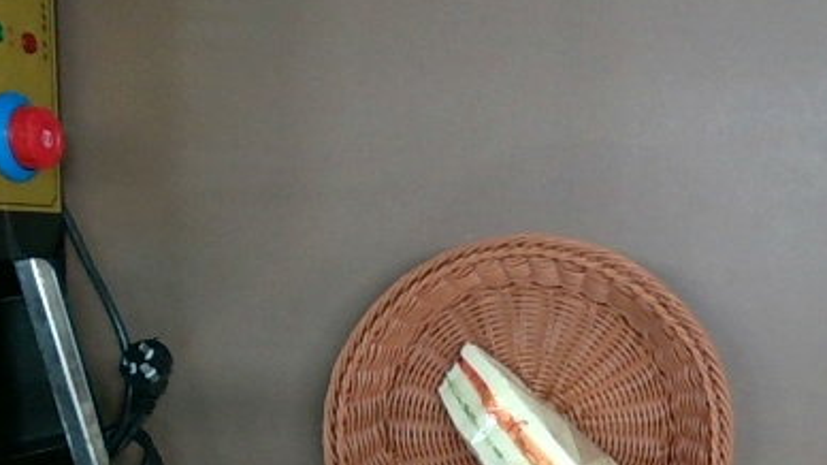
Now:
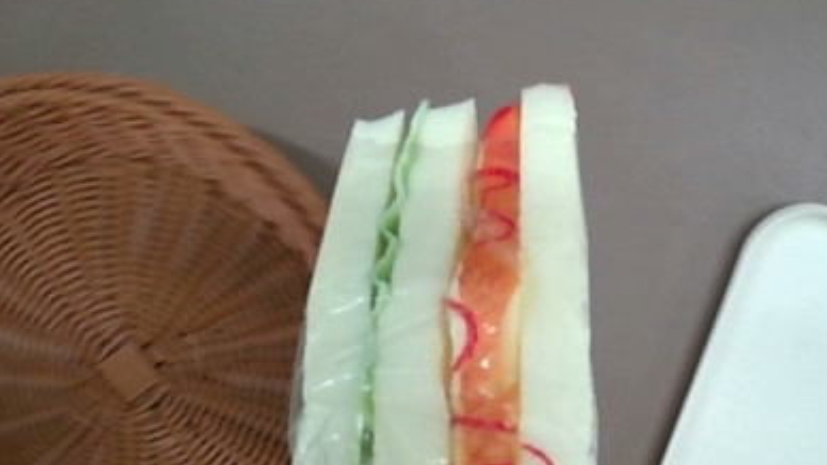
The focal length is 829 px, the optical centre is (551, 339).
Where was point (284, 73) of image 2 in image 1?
[583, 206]
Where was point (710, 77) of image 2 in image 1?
out of view
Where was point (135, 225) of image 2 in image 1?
[512, 330]
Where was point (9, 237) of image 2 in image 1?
[431, 361]
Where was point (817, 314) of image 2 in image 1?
out of view
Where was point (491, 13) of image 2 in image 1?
[708, 132]
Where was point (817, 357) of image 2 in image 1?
out of view
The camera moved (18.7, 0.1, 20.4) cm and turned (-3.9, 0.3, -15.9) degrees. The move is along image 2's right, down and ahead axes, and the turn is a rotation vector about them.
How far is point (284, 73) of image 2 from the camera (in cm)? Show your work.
In image 1: (583, 206)
Lens distortion: small
With the camera's turn undone = (583, 206) rotated by (3.9, -0.3, 15.9) degrees = (623, 162)
Parallax in x = 623 - 284 = 339 px
Pixels from centre = 623 - 551 = 72 px
Depth = (focal length × move right - pixels from centre × move ahead) / parallax = (829 × 18.7 - 72 × 20.4) / 339 = (15502.3 - 1468.8) / 339 = 14033.5 / 339 = 41.4 cm
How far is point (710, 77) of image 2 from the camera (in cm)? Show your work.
In image 1: out of view, so can't triangulate
Estimated depth ≈ 40.6 cm
